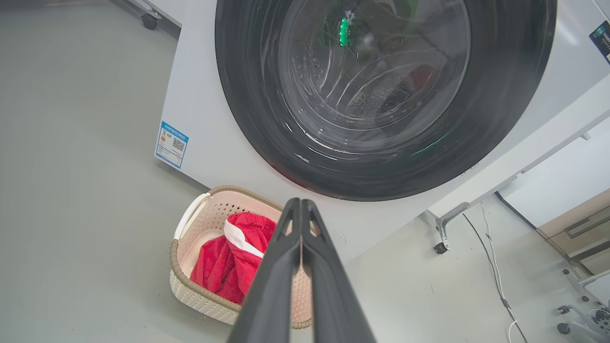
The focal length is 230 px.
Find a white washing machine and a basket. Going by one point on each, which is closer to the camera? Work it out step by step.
White washing machine: at (367, 98), depth ≈ 42.4 cm
Basket: at (227, 200), depth ≈ 47.9 cm
Depths: 42.4 < 47.9
Closer to the camera: white washing machine
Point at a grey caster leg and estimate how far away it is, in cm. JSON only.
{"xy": [441, 248], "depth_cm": 105.8}
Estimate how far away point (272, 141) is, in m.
0.426
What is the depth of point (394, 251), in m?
0.885
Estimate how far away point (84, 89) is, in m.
0.593
